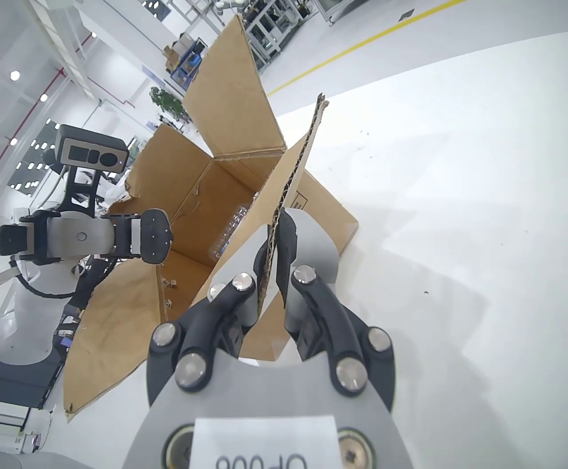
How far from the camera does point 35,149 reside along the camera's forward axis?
5.321 metres

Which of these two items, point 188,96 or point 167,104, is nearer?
point 188,96

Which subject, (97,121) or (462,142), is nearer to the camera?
(462,142)

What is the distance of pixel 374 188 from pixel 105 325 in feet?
1.354

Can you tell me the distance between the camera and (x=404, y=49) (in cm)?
141.9

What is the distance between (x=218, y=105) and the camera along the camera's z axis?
0.293 meters

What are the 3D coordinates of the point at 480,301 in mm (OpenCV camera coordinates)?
(187, 65, 176)

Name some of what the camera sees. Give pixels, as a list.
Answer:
- bottle (231, 226)

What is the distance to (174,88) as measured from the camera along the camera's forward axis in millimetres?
5382

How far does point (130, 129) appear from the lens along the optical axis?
20.866 feet

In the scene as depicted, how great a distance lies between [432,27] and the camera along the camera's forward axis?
51.35 inches

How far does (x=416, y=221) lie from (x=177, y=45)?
7012 mm

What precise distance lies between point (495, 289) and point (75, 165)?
1.426 feet

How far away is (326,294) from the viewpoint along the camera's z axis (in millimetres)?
75

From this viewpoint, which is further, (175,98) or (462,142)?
(175,98)

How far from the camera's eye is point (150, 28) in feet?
15.600

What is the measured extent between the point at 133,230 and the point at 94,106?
28.613ft

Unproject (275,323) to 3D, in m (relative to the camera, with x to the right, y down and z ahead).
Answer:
(0.004, 0.120, 0.268)
